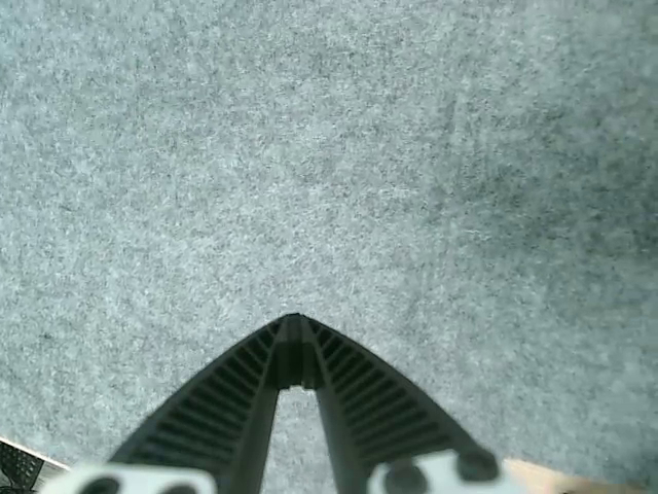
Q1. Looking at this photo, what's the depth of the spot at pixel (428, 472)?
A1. About 7.4 cm.

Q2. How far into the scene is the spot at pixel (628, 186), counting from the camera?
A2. About 19.3 cm.

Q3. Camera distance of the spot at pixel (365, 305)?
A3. About 22.8 cm.

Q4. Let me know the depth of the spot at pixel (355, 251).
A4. About 22.9 cm.

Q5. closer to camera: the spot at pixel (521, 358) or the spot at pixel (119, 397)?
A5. The spot at pixel (521, 358).

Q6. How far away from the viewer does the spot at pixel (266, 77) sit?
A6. About 23.8 cm.

